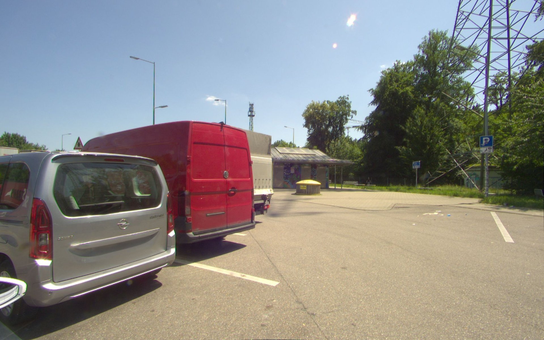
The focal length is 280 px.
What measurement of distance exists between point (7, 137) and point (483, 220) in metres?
91.0

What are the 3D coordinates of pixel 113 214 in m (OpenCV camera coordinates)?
(-1.83, 0.44, 3.21)

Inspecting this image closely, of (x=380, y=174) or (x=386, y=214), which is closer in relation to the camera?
(x=386, y=214)

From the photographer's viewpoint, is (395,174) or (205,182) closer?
(205,182)

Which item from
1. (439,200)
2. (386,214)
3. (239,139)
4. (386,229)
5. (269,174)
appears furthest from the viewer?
(439,200)

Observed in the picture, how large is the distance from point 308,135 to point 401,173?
76.2 ft

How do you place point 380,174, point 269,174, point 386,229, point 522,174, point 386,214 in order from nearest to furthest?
point 386,229 < point 269,174 < point 386,214 < point 522,174 < point 380,174

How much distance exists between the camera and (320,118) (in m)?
62.0

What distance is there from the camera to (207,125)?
529cm

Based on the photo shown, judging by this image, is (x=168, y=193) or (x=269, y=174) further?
(x=269, y=174)

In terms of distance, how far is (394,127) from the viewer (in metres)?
49.4

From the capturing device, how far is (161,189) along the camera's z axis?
384 cm

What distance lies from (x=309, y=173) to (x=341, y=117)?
37265mm

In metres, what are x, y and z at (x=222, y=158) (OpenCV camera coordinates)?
(-0.98, -0.31, 5.50)

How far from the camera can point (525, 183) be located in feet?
84.5

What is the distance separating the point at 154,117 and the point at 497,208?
27210 mm

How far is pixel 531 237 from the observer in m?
7.04

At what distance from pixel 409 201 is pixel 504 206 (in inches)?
178

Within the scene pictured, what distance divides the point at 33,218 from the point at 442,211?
1386cm

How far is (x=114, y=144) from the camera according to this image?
6.52 m

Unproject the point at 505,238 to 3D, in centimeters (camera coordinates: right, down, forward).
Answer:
(564, 149, 674)

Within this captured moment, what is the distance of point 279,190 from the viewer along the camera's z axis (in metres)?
25.6

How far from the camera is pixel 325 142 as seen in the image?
68322 mm
